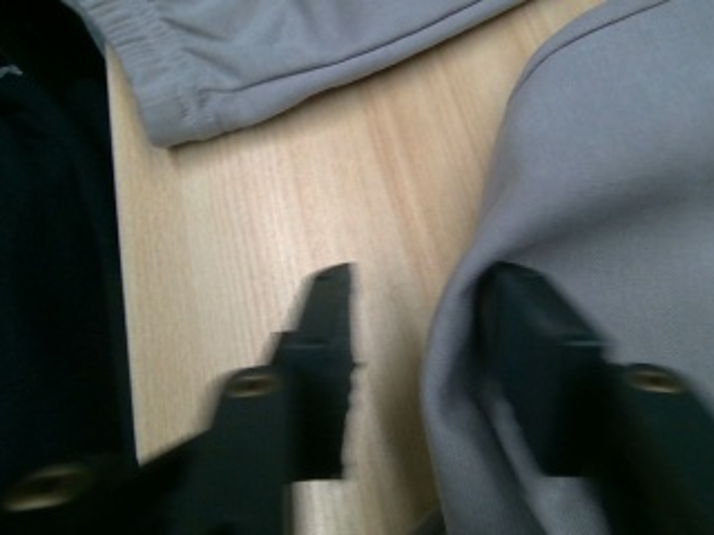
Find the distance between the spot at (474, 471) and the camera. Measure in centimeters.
8.8 centimeters

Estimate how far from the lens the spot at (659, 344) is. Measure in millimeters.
99 millimeters

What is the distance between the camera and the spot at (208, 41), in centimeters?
16.1 centimeters

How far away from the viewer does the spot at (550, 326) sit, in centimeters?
7.0 centimeters

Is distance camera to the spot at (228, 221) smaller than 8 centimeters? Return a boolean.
False

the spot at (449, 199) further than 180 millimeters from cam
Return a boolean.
False

